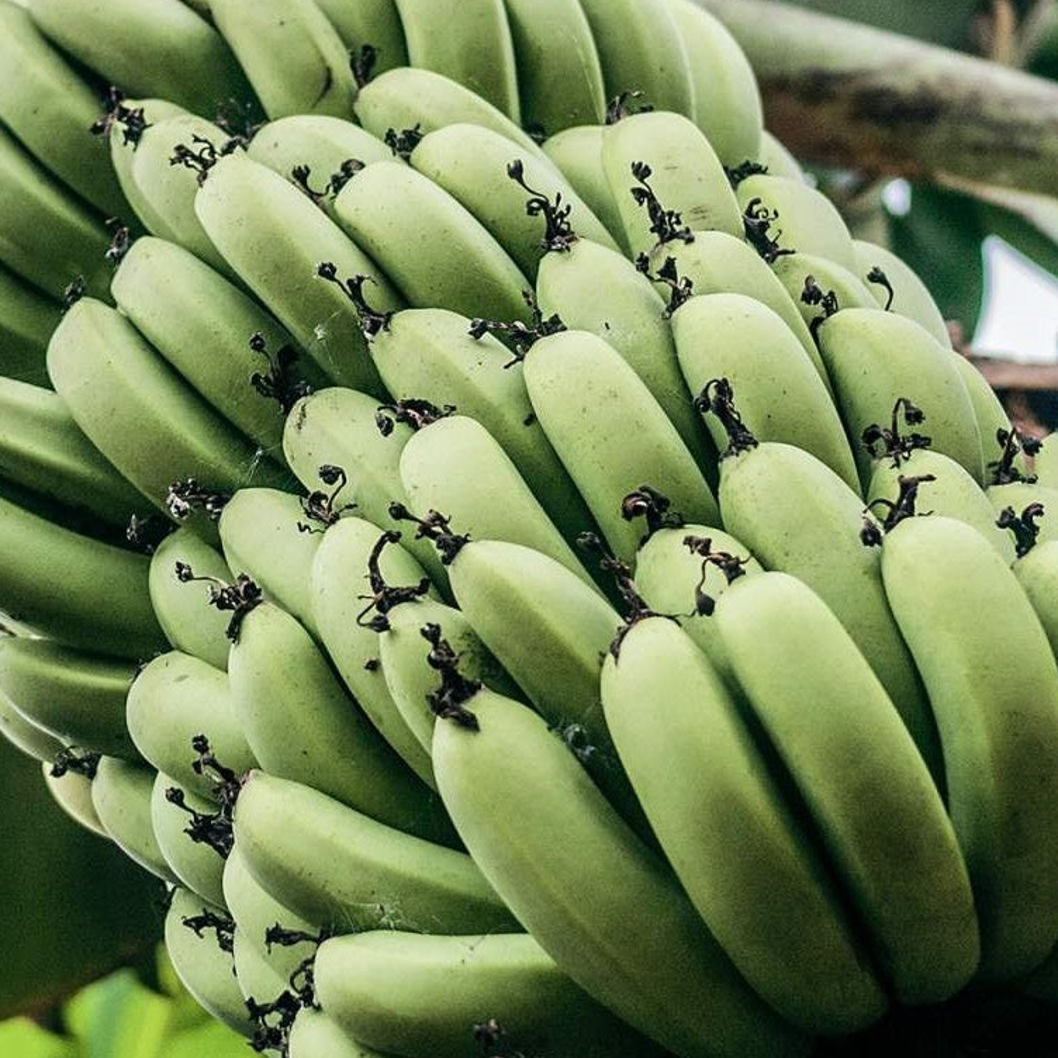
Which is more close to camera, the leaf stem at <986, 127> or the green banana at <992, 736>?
The green banana

